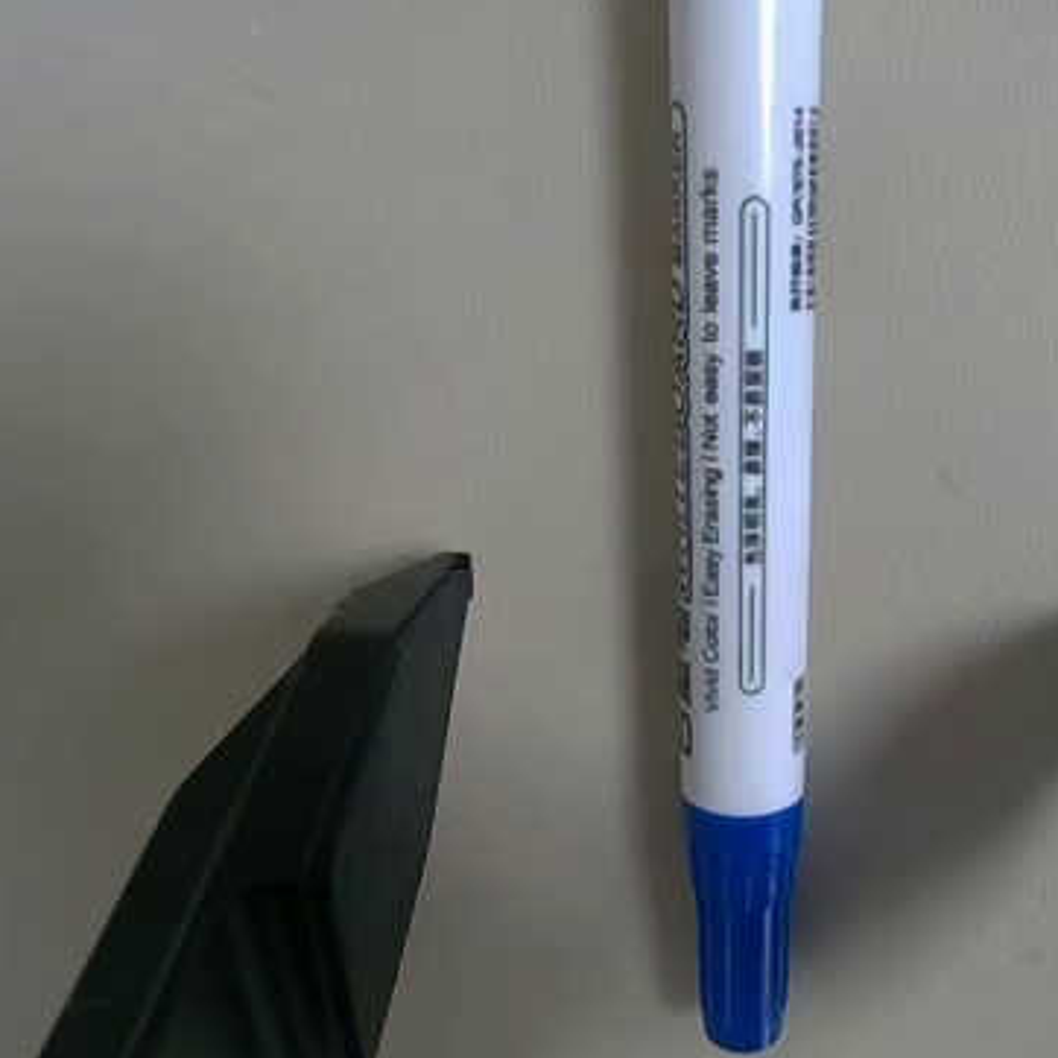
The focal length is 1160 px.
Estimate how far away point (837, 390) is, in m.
0.13
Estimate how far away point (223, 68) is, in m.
0.12
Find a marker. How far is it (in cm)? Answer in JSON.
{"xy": [743, 434], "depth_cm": 11.7}
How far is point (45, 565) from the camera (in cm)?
14.6
